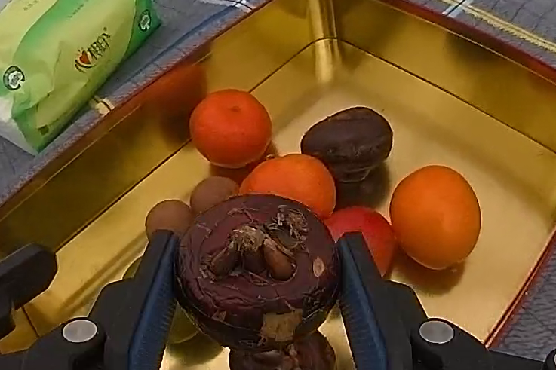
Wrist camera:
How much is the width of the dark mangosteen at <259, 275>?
approx. 3.9 centimeters

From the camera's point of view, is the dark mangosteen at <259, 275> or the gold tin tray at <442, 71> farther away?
the gold tin tray

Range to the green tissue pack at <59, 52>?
approx. 26.3 centimeters

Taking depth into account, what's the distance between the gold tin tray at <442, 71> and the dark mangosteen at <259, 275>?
approx. 16.2 centimeters

